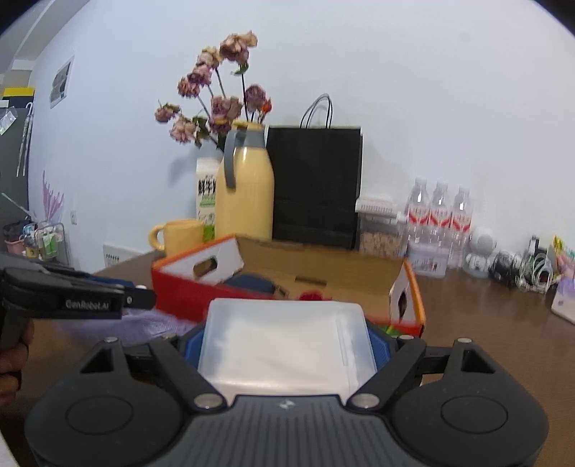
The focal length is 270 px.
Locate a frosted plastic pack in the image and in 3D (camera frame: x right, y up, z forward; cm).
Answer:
(285, 345), at (-0.1, -3.3, 10.1)

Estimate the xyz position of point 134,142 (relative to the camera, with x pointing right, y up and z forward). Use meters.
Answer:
(-0.672, 0.514, 0.951)

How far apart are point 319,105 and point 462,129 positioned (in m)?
0.420

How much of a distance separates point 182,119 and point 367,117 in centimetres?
50.8

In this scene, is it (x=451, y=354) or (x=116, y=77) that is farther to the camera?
(x=116, y=77)

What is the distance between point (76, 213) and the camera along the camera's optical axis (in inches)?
48.68

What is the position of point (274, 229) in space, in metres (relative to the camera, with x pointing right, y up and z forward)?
(-0.037, 0.079, 0.712)

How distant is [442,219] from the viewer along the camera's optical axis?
61.0cm

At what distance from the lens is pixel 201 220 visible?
70.3 centimetres

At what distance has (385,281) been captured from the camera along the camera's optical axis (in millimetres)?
447

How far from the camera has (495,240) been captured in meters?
0.561

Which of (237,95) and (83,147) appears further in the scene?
(83,147)

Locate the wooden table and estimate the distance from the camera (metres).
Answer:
(484, 323), 0.354 metres

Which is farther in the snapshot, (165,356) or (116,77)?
(116,77)

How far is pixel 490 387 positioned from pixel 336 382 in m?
0.053

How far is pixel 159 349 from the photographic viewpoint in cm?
7.8

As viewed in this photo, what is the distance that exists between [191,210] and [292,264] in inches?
23.32

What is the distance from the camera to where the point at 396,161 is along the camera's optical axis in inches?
25.96

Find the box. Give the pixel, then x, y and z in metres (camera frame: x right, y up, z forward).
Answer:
(179, 287), at (-0.130, -0.034, 0.303)

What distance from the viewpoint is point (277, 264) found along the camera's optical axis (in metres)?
0.507
